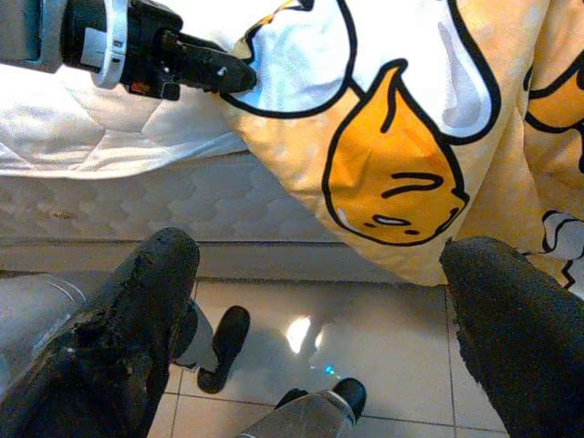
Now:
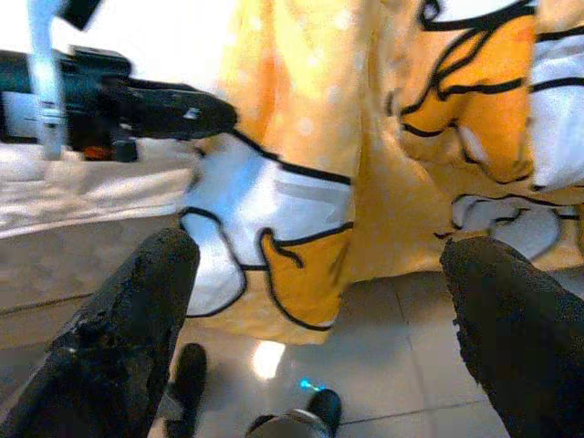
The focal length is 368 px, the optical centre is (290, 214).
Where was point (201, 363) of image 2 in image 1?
[241, 324]
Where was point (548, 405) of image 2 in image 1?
on the gripper
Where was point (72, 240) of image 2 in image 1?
[152, 190]
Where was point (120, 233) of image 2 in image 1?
[194, 191]
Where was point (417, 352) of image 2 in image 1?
[454, 365]
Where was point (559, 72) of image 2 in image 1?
out of view
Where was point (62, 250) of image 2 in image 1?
[141, 197]
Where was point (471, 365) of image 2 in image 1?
on the gripper
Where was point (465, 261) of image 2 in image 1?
on the gripper
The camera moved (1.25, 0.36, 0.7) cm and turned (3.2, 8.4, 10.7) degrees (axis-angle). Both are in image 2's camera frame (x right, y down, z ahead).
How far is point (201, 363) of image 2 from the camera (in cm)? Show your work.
Match in image 1: (241, 324)
Lens distortion: small
With the camera's turn undone = (241, 324) rotated by (-3.2, -8.4, -10.7) degrees = (208, 363)
Disparity in x = 208 - 201 = 7 px, too small to triangulate
Depth by eye ~ 73.0 cm
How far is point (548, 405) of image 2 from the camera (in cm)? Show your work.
Match in image 1: it moves with the camera, so can't triangulate
Depth by eye ~ 6.3 cm
